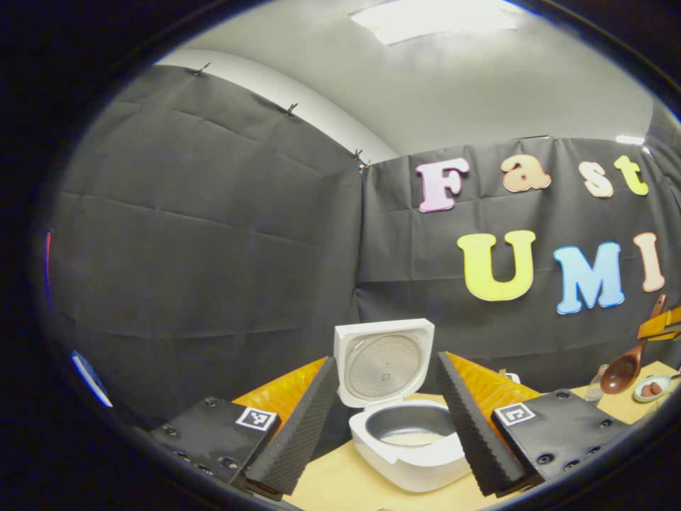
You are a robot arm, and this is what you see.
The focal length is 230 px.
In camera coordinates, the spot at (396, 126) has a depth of 2.5 meters.
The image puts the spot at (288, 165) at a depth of 1.0 meters.
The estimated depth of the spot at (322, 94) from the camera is 2.2 meters.
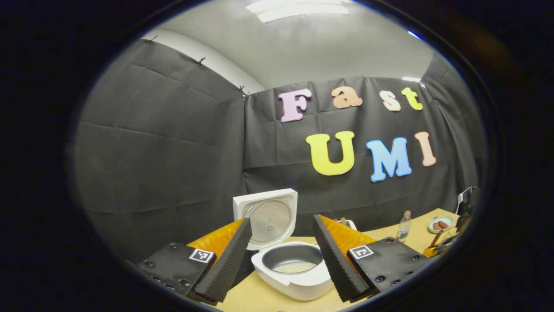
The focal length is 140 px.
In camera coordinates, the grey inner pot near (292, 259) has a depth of 0.4 meters.
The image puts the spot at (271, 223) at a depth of 0.5 meters.
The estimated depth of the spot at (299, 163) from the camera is 1.0 meters.
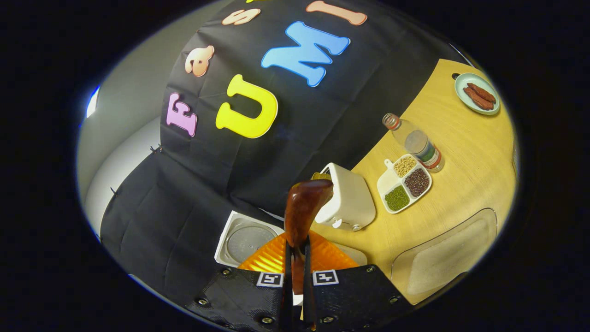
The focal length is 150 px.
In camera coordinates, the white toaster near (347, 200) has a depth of 0.4 meters.
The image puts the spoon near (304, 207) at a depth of 0.1 meters.
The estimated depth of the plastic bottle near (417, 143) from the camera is 0.2 meters.
